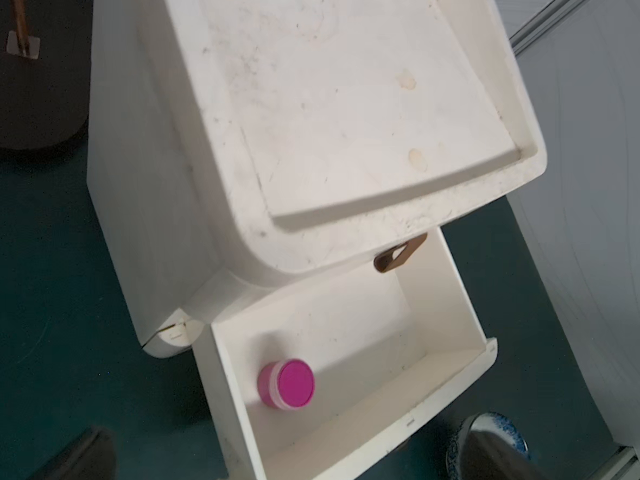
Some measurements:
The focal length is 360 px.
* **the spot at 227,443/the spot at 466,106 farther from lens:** the spot at 466,106
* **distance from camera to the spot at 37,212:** 305 mm
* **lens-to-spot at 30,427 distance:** 256 mm
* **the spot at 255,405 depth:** 272 mm
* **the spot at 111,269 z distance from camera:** 322 mm
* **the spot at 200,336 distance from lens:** 239 mm
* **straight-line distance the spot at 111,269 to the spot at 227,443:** 190 mm
